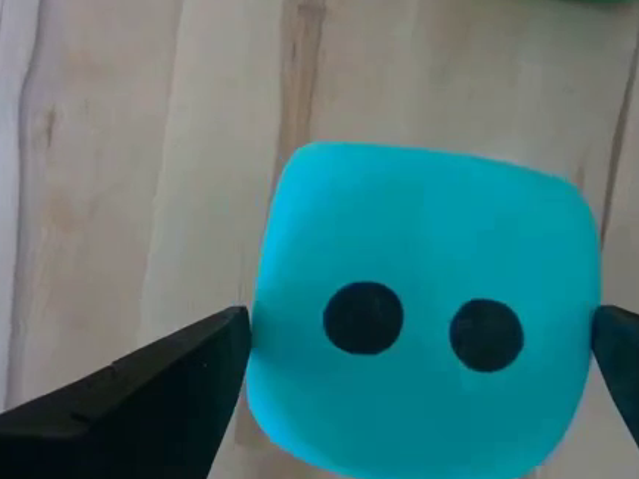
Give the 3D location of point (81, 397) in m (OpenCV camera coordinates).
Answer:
(-0.032, 0.021, 0.069)

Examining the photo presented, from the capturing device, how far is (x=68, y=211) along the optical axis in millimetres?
199

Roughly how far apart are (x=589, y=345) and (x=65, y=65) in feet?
0.675

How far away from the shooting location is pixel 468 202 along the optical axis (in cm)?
10.8

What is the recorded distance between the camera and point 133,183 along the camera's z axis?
7.70 inches

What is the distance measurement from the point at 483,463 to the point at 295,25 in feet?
0.530

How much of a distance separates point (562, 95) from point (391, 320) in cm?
12.4

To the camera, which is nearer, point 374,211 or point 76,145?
point 374,211

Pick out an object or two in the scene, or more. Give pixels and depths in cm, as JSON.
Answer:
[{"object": "teal die", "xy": [266, 341], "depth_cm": 11.4}]

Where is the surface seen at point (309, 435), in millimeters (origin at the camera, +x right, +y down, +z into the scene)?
(-2, 46, 113)

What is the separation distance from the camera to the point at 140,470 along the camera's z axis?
70 mm

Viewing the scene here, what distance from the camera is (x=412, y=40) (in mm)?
179

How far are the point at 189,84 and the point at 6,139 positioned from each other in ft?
0.245

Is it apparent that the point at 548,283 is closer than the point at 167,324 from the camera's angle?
Yes

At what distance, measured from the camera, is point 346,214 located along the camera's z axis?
11.2 cm

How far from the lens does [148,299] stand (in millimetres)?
198

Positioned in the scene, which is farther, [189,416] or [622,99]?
[622,99]

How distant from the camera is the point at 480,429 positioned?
0.106 metres
